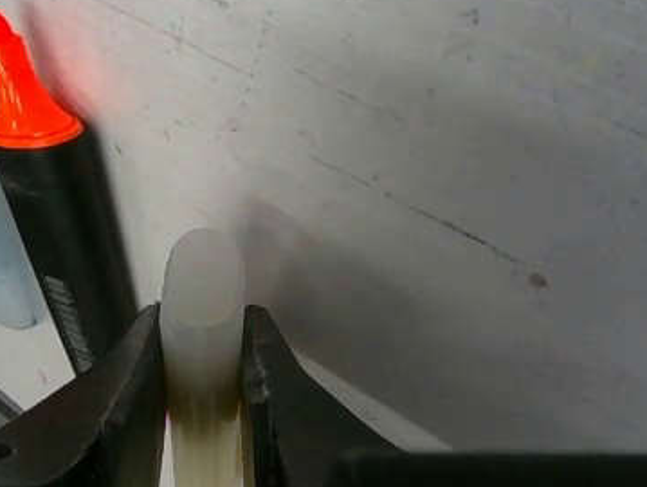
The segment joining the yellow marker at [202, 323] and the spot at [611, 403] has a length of 0.068 metres.
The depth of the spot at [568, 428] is 0.124 metres.
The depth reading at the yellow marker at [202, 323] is 0.123 metres.
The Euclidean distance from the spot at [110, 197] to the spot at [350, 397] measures 0.071 metres.
